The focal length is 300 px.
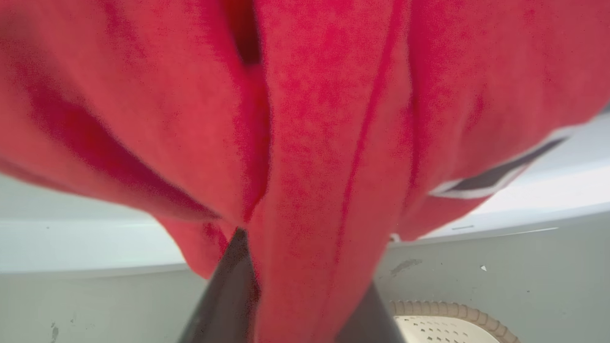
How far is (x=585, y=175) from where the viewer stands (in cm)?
14.1

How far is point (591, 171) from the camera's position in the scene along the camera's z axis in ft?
0.460

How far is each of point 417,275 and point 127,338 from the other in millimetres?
372

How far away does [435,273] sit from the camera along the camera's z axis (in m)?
0.390

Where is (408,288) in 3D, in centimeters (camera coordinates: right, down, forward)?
(13.2, 15.0, 38.2)

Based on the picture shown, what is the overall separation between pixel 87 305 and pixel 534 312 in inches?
22.27

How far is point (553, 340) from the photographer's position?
1.189ft

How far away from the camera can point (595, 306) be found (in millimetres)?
375

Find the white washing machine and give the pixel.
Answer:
(32, 223)

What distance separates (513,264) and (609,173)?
31.1cm

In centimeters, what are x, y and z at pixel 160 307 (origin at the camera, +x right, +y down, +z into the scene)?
(-18.1, 17.0, 36.7)

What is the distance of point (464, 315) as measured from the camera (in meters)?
0.236

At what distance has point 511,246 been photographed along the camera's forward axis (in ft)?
1.316

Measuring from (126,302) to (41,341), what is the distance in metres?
0.110

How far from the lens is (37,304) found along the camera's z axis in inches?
14.25
